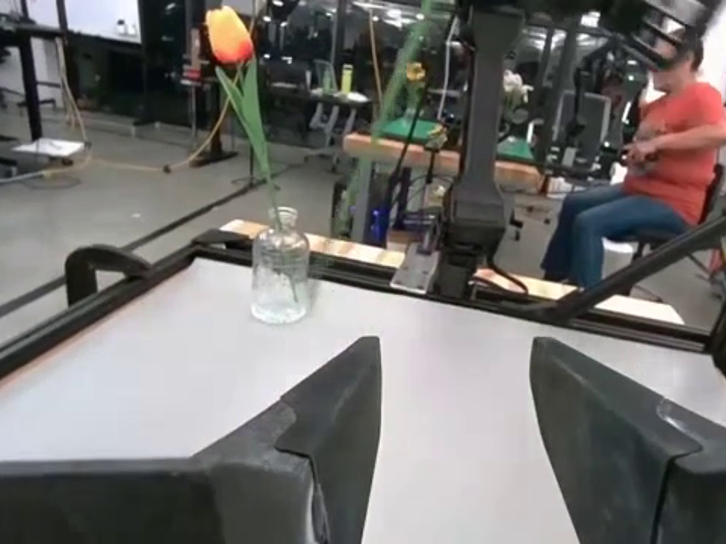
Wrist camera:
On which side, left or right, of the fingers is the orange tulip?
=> Left
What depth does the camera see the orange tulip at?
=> Roughly 43 cm
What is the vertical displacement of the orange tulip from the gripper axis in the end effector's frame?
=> 11 cm up
